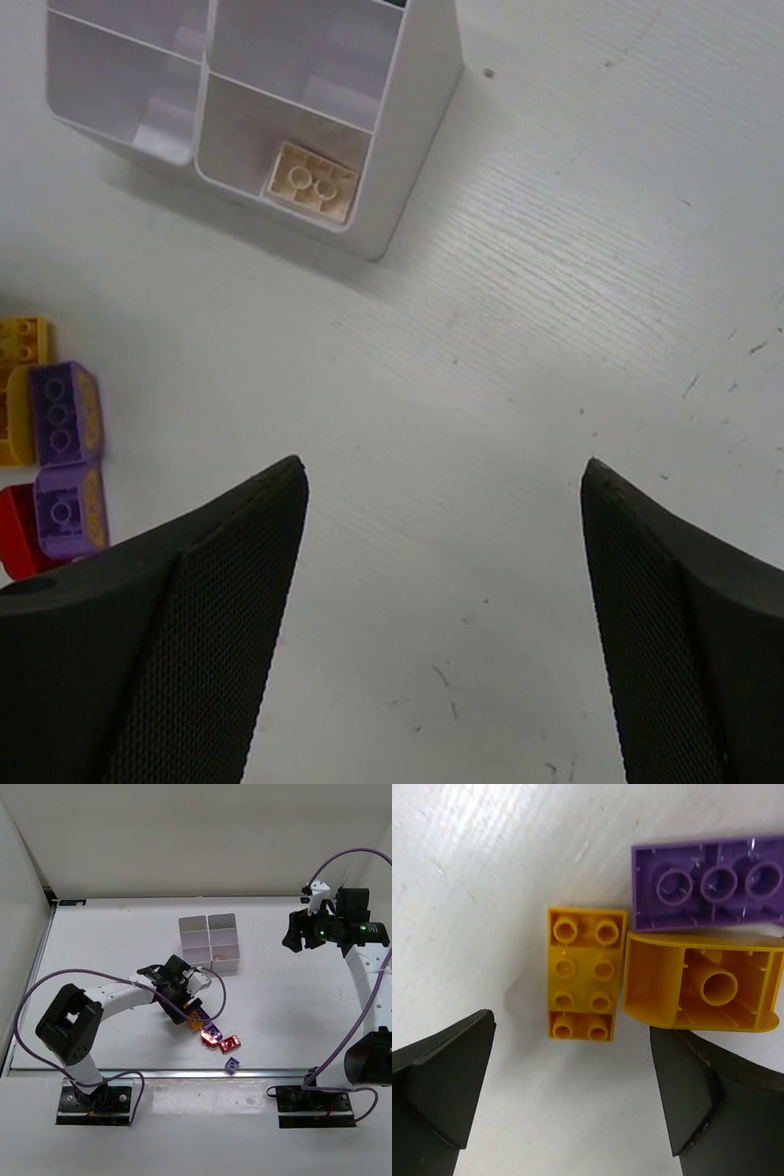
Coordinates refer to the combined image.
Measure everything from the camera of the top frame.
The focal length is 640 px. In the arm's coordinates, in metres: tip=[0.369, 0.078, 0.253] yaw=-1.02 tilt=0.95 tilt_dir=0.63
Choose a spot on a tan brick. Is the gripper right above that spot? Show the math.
Tan brick: pixel (312, 178)
Spot straight below the gripper: (499, 452)
Error right in the image ≈ -0.112 m
Error up in the image ≈ 0.162 m
Image right, in the arm's axes = (cos(yaw), sin(yaw)) = (cos(-1.02), sin(-1.02)) = (0.523, -0.852)
Image up, in the arm's axes = (-sin(yaw), cos(yaw)) = (0.852, 0.523)
Move = error right · image right + error up · image up = -0.112 · (0.523, -0.852) + 0.162 · (0.852, 0.523) = (0.079, 0.180) m
Target = tip + move = (0.369, 0.078) + (0.079, 0.180) = (0.448, 0.258) m
Distance to move = √(0.079² + 0.180²) = 0.197 m
Lined up (within 0.02 m)? 0.197 ≥ 0.02, so no
